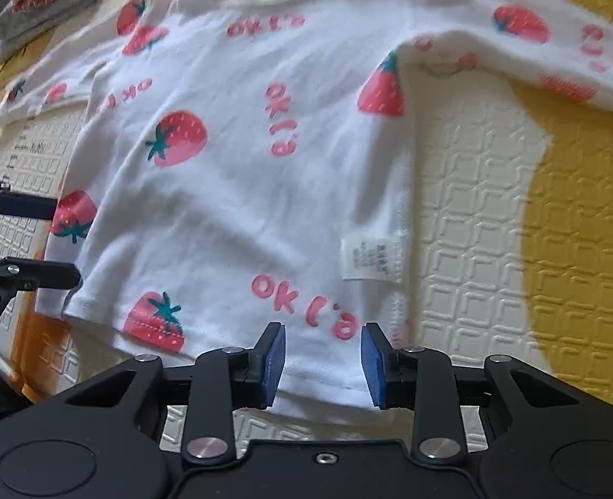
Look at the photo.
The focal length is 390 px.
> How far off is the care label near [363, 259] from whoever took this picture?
From where the picture was taken, the care label near [363, 259] is about 18.2 cm away.
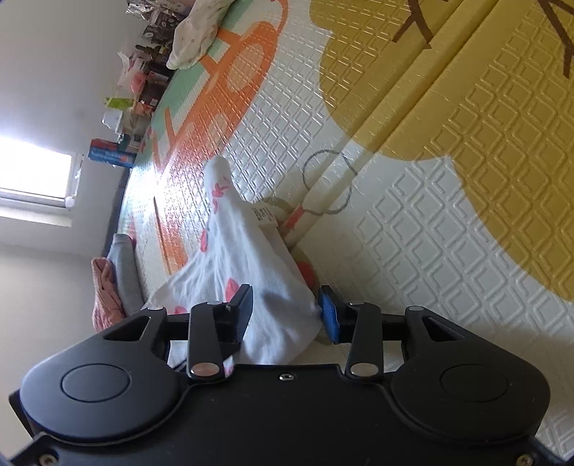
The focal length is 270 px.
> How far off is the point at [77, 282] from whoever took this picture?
From where the picture was taken, the point at [77, 282] is about 155.6 cm away.
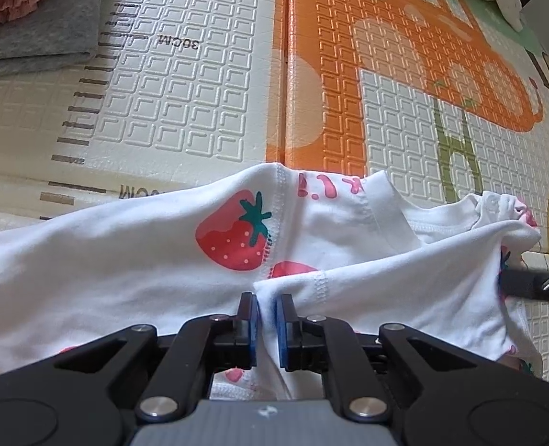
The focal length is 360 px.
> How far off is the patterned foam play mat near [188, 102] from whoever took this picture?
From where the picture was taken, the patterned foam play mat near [188, 102] is about 20.1 cm away.
